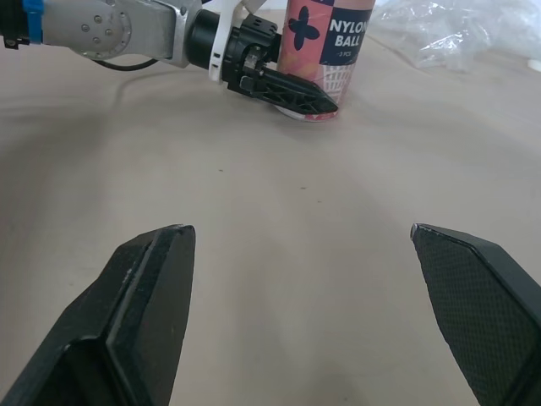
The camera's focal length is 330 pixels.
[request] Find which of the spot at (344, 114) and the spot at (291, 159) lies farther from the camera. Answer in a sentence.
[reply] The spot at (344, 114) lies farther out.
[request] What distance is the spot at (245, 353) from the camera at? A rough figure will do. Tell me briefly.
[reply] Around 135mm.
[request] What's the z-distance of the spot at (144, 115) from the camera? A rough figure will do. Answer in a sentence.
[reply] That's 290mm.
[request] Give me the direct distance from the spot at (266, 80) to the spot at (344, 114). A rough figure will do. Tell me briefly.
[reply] Straight line: 84mm.
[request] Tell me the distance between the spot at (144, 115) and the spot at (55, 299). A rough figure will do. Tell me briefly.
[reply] ~184mm
